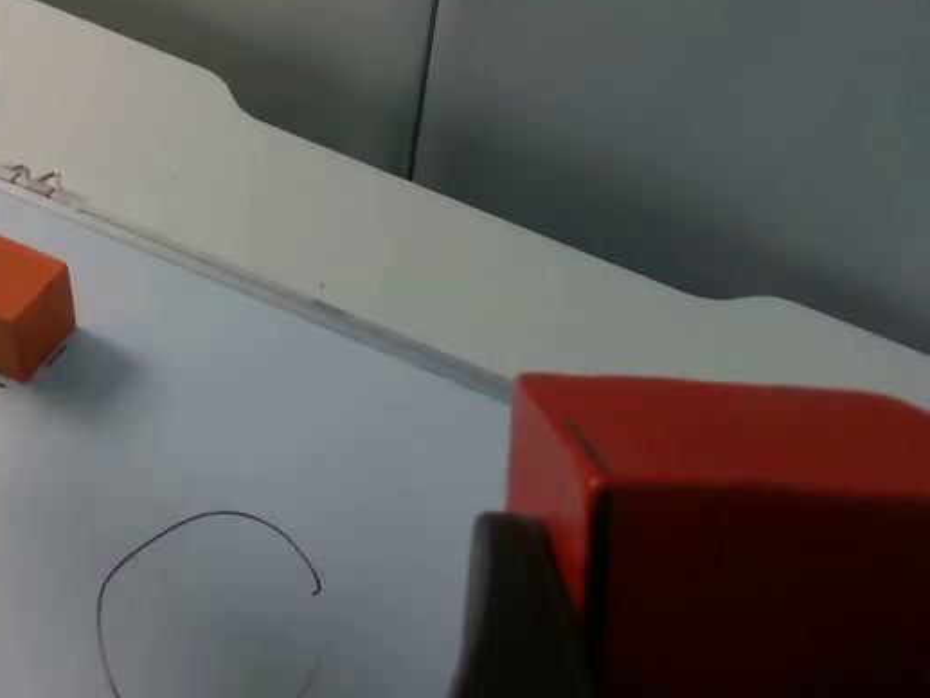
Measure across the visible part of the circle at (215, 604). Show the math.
True size ≈ 10.4 cm
Endpoints: (98, 604), (319, 604)
Size in pixels = 319 - 98 = 221 px
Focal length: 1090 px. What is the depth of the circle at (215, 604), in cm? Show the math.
Distance from the camera = focal length · true size / size in pixels = 1090 · 10.4 / 221 = 51.3 cm
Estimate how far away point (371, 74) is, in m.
0.799
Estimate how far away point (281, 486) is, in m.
0.570
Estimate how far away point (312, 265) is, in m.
0.693
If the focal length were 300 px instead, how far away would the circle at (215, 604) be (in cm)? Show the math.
Distance from the camera = focal length · true size / size in pixels = 300 · 10.4 / 221 = 14.1 cm
